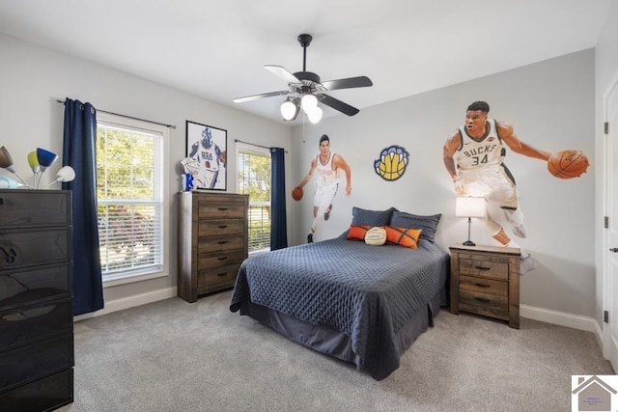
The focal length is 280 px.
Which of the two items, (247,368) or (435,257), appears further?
(435,257)

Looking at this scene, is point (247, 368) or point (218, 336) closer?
point (247, 368)

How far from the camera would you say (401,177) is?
378 centimetres

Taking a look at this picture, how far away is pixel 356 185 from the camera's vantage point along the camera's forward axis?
13.9ft

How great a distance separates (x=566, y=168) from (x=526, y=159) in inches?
12.8

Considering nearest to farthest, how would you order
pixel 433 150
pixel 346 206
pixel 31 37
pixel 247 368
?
pixel 247 368 → pixel 31 37 → pixel 433 150 → pixel 346 206

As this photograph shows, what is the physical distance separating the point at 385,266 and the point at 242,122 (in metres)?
3.18

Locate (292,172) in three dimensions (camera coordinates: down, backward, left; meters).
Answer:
(-0.63, -5.10, 0.31)

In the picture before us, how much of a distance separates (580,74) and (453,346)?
2.78 m

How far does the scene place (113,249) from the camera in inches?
119

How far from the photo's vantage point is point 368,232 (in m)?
3.48

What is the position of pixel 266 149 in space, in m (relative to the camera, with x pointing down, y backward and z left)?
(-0.96, -4.64, 0.71)

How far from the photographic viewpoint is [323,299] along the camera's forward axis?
2.02m

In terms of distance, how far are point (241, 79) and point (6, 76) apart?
2.03 metres

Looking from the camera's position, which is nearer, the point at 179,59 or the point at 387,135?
the point at 179,59

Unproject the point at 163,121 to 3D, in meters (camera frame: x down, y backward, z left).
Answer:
(-1.04, -3.37, 1.78)

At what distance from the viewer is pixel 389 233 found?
334 centimetres

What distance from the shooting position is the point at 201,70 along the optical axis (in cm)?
299

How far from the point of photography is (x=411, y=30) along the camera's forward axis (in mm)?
2268

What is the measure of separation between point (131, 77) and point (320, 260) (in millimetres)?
2918

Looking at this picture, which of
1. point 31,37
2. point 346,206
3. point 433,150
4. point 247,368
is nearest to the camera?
point 247,368

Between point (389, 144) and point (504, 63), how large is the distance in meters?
1.50

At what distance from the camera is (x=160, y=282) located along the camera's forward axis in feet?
11.1
